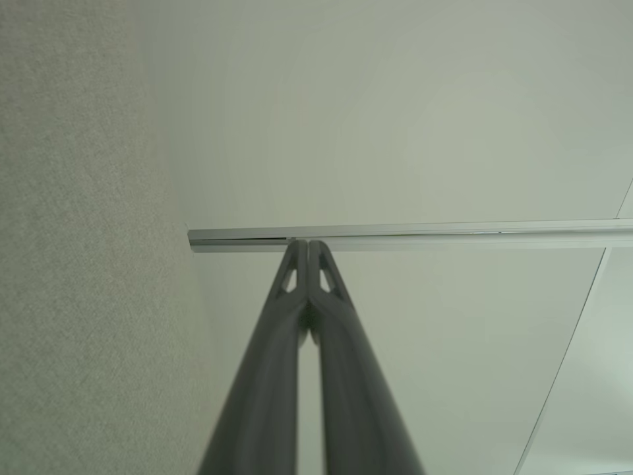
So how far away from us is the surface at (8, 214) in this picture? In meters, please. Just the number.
0.161

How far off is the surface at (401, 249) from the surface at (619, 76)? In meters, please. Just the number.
0.552

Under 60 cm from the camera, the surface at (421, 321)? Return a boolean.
False

